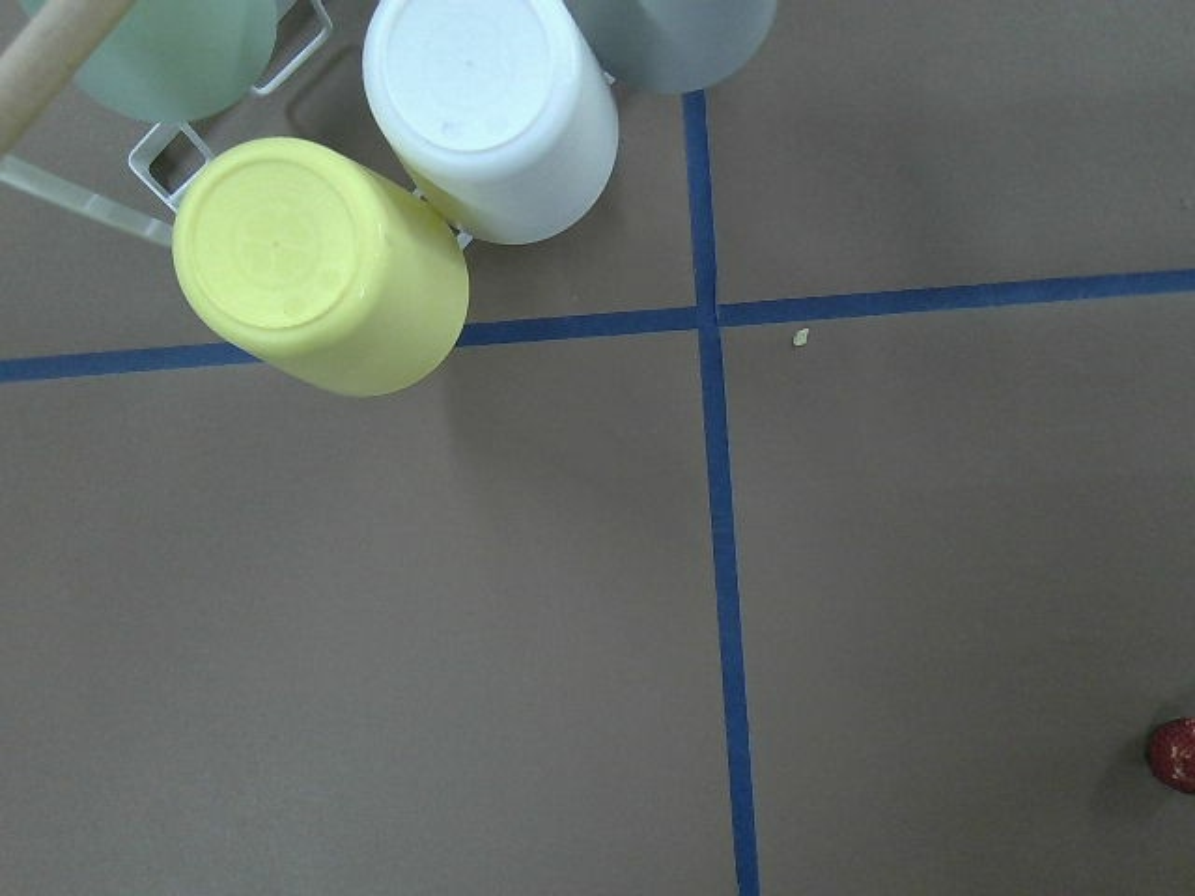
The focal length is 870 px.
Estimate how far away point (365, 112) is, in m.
0.380
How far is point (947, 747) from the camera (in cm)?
37.8
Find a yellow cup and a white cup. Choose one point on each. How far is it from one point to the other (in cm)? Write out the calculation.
Yellow cup: pixel (309, 260), depth ≈ 22.5 cm
White cup: pixel (488, 92), depth ≈ 22.4 cm
Gap across the image ≈ 6.4 cm
Depth gap = 22.5 - 22.4 = 0.1 cm
Distance = √(gap across the image² + depth gap²) = √(6.4² + 0.1²) = 6.4 cm
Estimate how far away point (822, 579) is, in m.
0.378
